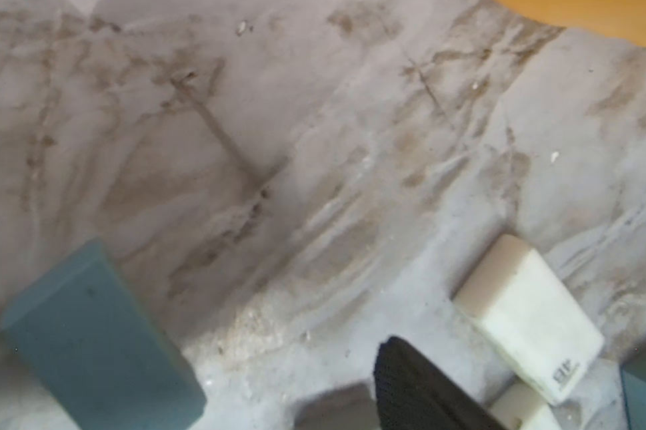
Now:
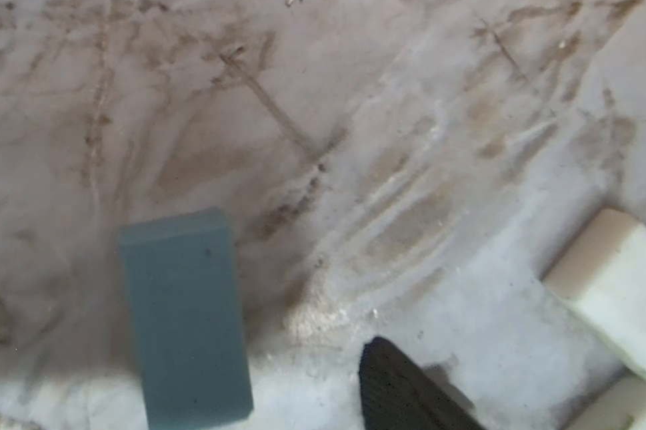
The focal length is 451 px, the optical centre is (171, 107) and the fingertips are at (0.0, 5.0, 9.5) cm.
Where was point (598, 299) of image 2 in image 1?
[498, 316]
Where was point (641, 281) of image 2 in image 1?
[531, 299]
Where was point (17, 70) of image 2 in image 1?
out of view
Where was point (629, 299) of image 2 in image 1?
[521, 315]
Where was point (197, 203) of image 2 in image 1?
[141, 228]
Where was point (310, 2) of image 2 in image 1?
[259, 33]
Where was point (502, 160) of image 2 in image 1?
[422, 189]
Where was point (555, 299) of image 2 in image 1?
[462, 316]
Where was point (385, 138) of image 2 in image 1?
[323, 167]
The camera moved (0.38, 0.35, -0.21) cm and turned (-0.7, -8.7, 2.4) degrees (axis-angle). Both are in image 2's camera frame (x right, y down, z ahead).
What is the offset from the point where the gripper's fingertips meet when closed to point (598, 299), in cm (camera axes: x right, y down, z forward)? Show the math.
Match in image 1: (498, 316)
Lens distortion: small
With the camera's turn undone = (498, 316) rotated by (0.7, 8.7, -2.4) degrees = (624, 321)
Parallax in x = 624 − 598 = 26 px
Pixels from centre = 624 − 171 = 453 px
Depth = (focal length × move right − pixels from centre × move ahead) / parallax = (451 × 0.38 − 453 × (-0.21)) / 26 = (171.38 − (-95.13)) / 26 = 266.51 / 26 = 10.3 cm
Right of the camera ≈ 9.8 cm
Down from the camera ≈ 4.1 cm
From the fingertips = (right, down, depth) − fingertips = (9.8, 4.1, 10.3) − (0.0, 5.0, 9.5) = (9.8, -0.9, 0.8) cm
If I closed now, would that point be between the fingertips? no
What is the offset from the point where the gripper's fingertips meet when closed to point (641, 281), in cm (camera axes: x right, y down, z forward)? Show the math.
Match in image 1: (531, 299)
Lens distortion: small
With the camera's turn undone = (531, 299) rotated by (0.7, 8.7, -2.4) degrees = (667, 302)
Parallax in x = 667 − 641 = 26 px
Pixels from centre = 667 − 171 = 496 px
Depth = (focal length × move right − pixels from centre × move ahead) / parallax = (451 × 0.38 − 496 × (-0.21)) / 26 = (171.38 − (-104.16)) / 26 = 275.54 / 26 = 10.6 cm
Right of the camera ≈ 11.1 cm
Down from the camera ≈ 3.8 cm
From the fingertips = (right, down, depth) − fingertips = (11.1, 3.8, 10.6) − (0.0, 5.0, 9.5) = (11.1, -1.2, 1.1) cm
If I closed now, would that point be between the fingertips? no
